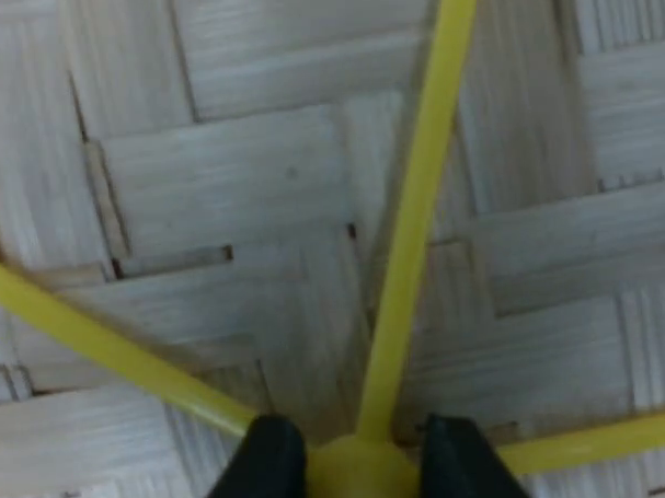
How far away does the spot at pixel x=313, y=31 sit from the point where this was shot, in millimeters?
Depth: 117 millimeters.

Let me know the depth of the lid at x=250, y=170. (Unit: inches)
The lid at x=250, y=170 sits about 4.7 inches away.

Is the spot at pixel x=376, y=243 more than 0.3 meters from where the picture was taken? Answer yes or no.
no

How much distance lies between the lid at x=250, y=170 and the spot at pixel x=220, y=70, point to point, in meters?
Looks like 0.012 meters.

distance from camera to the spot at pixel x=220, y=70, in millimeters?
It's 116 millimeters away.

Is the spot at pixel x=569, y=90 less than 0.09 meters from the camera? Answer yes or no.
no

